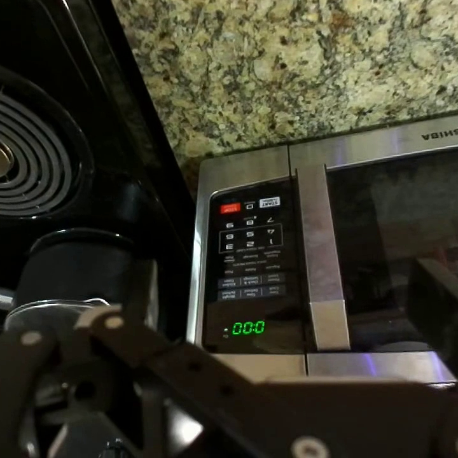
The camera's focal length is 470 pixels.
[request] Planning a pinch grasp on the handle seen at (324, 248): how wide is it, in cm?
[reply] 2.8 cm
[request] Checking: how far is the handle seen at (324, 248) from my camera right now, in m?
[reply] 0.409 m or so.
